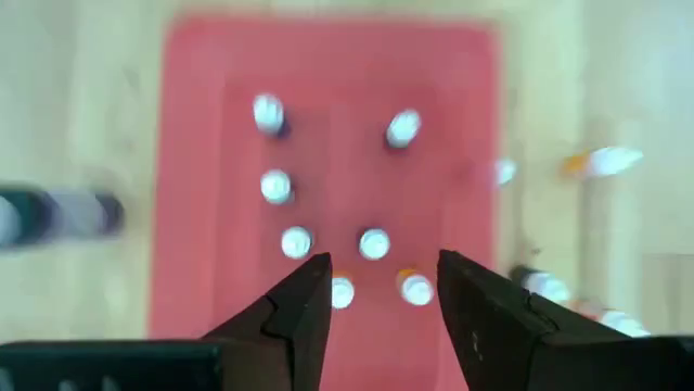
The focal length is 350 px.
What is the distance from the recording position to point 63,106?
0.834 feet

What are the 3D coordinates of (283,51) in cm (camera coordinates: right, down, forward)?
(-4.9, -10.8, 25.7)

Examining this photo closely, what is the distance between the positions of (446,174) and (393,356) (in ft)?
0.454

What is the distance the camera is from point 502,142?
26.1 centimetres

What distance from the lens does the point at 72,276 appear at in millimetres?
251

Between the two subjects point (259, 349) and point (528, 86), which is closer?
point (259, 349)

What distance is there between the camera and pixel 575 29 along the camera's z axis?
0.267 metres

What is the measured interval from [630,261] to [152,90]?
37.8 centimetres

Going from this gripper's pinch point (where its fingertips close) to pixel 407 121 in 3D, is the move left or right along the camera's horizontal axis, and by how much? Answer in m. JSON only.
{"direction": "right", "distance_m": 0.025}

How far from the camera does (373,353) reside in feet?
0.833

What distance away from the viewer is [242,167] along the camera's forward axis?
0.836 feet

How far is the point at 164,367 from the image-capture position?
35 mm

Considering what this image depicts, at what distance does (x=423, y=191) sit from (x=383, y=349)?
4.65 inches

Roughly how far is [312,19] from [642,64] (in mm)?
254

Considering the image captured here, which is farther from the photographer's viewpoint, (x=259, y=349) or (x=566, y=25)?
(x=566, y=25)

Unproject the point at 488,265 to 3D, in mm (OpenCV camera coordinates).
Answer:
(102, 49, 258)

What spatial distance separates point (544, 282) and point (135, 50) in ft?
1.074

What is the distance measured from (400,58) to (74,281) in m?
0.288

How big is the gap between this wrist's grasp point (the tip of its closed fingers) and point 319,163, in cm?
15.6

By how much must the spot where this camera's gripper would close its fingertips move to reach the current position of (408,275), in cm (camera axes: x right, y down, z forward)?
(3.1, 3.5, 13.8)

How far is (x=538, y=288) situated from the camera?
21.8cm

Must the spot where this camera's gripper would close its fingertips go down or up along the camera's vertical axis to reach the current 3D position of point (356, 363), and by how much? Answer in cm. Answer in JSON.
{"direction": "down", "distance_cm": 10.0}

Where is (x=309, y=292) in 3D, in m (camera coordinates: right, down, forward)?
(-0.009, 0.020, 0.075)

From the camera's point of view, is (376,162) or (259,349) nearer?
(259,349)

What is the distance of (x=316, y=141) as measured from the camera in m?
0.256
